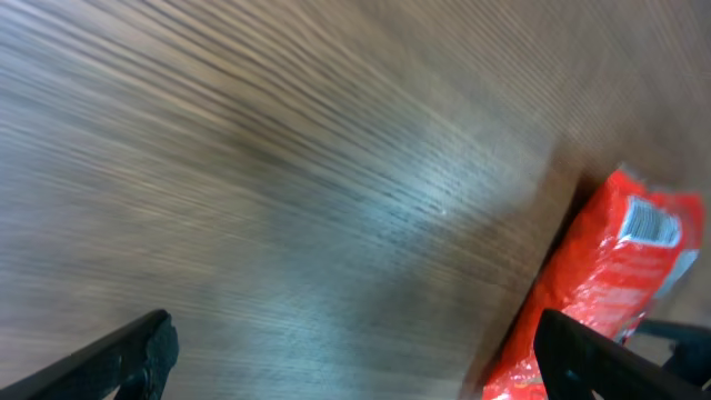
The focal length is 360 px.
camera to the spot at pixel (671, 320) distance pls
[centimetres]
About 34.4 centimetres from the camera.
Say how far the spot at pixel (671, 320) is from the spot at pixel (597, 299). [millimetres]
The distance is about 226 millimetres.
